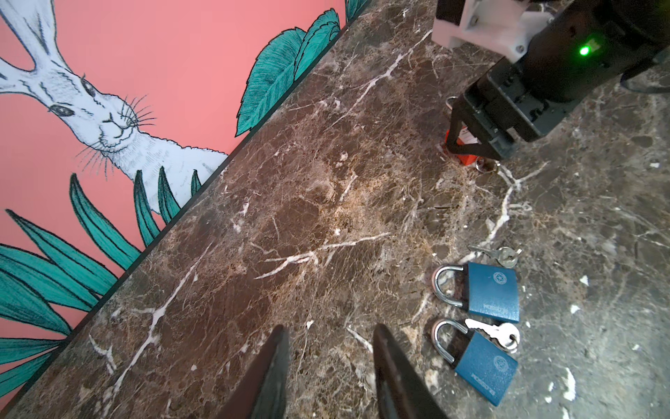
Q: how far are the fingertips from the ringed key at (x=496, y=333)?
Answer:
7.8 inches
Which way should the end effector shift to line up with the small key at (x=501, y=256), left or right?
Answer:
Right
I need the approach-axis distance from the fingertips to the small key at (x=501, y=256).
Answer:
4.9 inches
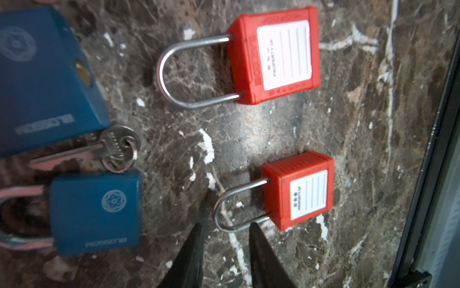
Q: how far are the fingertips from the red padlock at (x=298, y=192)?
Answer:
2.1 inches
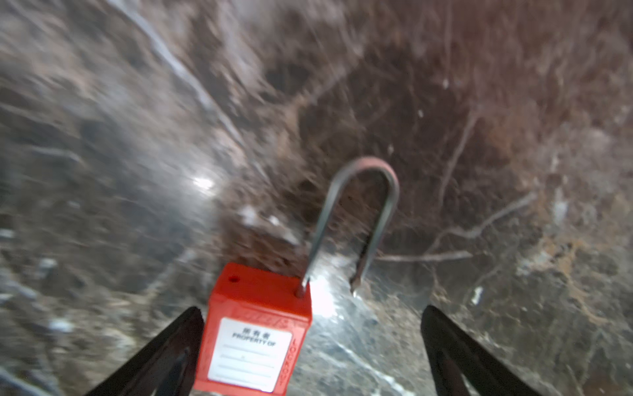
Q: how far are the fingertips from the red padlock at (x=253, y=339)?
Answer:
0.9 inches
